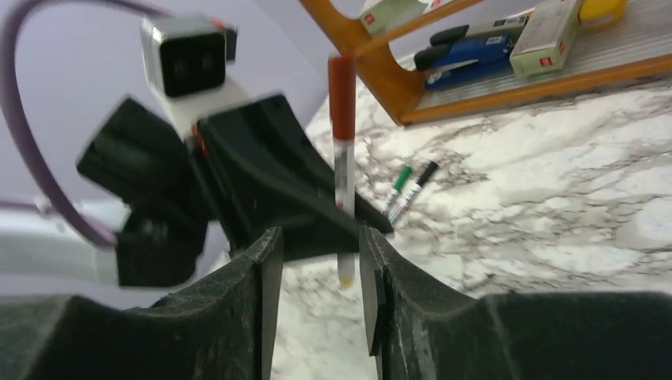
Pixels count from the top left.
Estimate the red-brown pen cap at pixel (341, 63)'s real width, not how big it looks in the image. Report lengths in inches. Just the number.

0.4

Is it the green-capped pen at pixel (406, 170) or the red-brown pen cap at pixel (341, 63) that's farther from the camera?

green-capped pen

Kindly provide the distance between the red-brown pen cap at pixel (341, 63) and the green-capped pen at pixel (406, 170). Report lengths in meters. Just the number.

0.367

